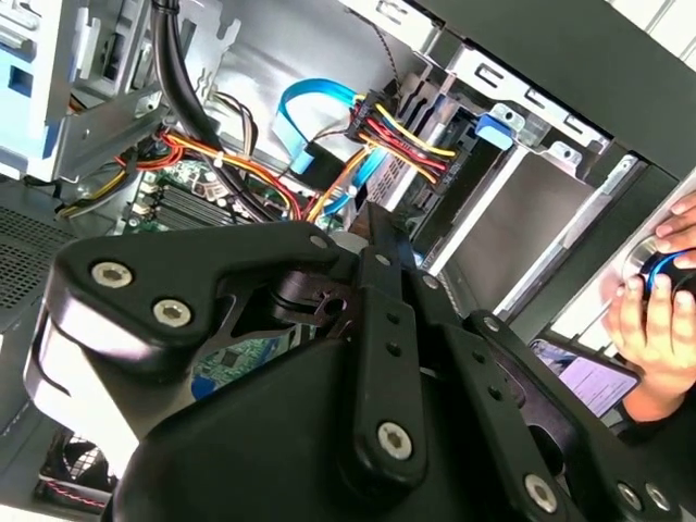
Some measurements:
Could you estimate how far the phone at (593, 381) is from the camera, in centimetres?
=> 48 cm
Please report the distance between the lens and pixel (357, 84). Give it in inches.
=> 13 in
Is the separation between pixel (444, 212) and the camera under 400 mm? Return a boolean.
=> true
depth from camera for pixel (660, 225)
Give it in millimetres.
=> 395 mm
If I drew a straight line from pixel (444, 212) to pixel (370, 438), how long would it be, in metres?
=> 0.17 m
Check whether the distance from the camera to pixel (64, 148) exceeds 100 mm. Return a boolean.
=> true
